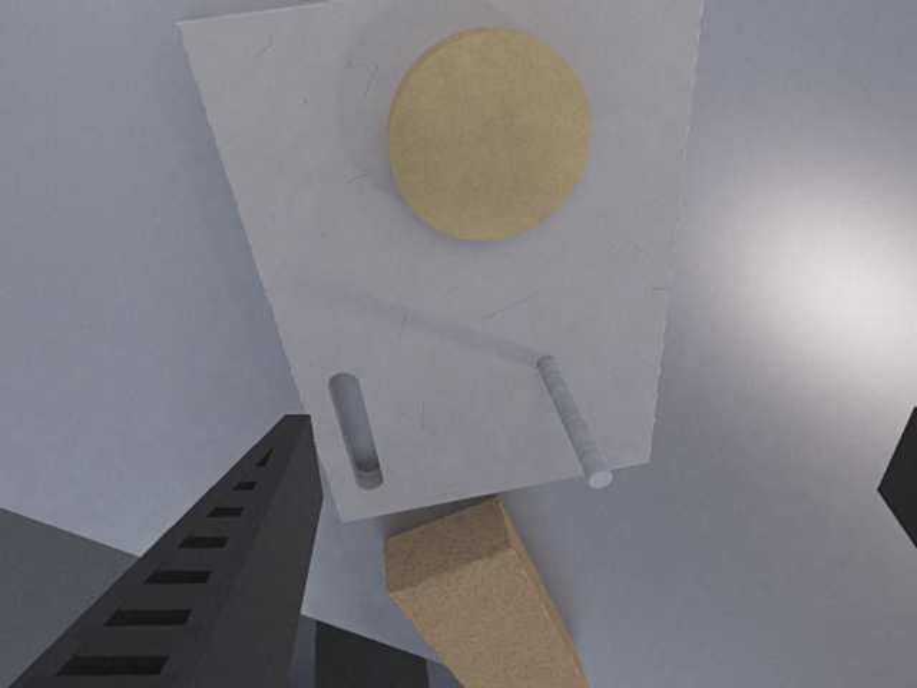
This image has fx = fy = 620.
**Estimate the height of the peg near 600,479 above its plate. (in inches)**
2

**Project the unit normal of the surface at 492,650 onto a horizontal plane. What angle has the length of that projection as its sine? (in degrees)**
0

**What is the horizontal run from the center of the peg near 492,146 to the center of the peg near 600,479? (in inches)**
3

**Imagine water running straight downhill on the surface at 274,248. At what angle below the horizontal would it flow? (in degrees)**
0

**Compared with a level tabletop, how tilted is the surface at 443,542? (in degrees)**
90

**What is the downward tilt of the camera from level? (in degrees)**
54

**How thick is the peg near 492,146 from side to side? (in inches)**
2

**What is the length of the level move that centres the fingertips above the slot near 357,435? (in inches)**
3

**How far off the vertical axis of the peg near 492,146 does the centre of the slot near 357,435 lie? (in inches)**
4

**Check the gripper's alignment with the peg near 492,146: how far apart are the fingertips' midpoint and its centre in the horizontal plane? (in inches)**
1

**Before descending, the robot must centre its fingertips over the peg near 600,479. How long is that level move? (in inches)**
2

